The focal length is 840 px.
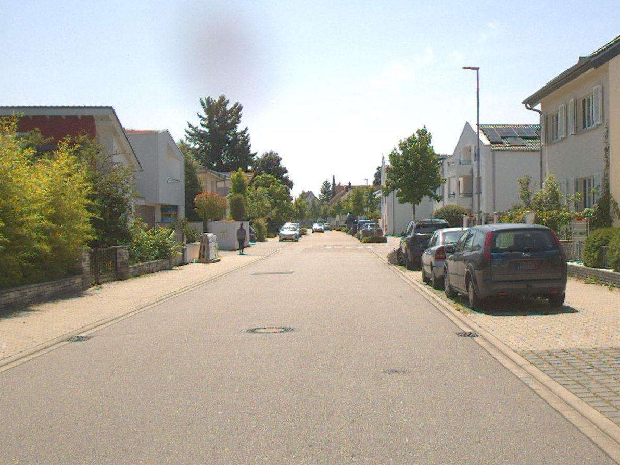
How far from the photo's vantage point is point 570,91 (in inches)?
1281

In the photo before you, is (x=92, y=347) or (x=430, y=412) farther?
(x=92, y=347)

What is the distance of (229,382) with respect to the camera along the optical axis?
28.3 ft

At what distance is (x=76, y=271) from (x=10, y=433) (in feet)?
48.1

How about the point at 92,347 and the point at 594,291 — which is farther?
the point at 594,291

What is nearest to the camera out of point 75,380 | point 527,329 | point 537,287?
point 75,380

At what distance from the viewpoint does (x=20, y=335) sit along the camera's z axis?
1318 centimetres

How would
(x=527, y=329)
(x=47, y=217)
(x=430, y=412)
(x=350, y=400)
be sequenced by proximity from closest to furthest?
1. (x=430, y=412)
2. (x=350, y=400)
3. (x=527, y=329)
4. (x=47, y=217)

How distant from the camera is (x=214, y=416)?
709 centimetres

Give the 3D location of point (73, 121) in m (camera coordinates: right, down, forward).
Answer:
(-10.40, -4.70, 37.94)

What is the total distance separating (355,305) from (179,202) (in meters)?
42.1

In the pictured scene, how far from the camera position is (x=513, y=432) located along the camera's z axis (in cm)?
645

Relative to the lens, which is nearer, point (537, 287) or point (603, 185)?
point (537, 287)

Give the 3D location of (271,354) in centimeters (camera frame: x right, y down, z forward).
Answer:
(-46, 143, 1040)

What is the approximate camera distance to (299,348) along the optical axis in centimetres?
1101

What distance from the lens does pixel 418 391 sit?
26.6 feet

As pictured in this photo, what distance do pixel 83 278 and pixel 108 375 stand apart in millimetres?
12056

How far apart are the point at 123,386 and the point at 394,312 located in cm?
806

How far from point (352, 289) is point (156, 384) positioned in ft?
44.4

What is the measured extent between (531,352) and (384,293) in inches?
401

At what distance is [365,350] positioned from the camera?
1076cm

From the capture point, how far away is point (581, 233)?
24097mm

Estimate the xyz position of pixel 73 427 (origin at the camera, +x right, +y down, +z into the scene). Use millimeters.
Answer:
(-1869, 1473, 6848)
